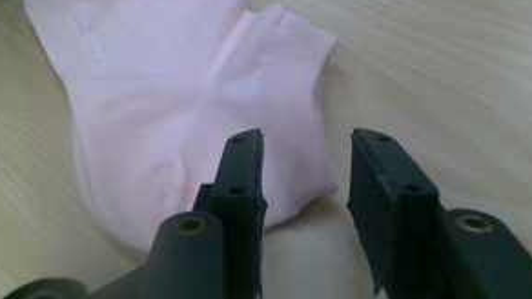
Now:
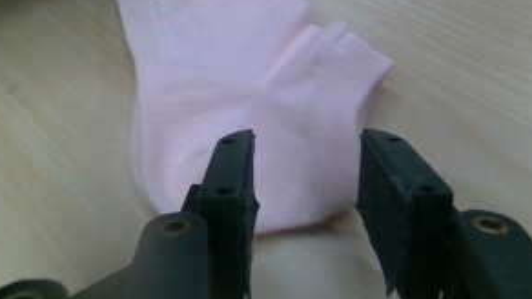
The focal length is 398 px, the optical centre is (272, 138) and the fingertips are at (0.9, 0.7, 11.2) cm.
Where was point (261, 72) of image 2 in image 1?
[204, 70]
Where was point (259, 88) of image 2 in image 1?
[206, 87]
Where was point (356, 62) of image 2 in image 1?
[301, 43]
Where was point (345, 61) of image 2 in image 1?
[289, 43]
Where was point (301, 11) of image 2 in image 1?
[234, 0]
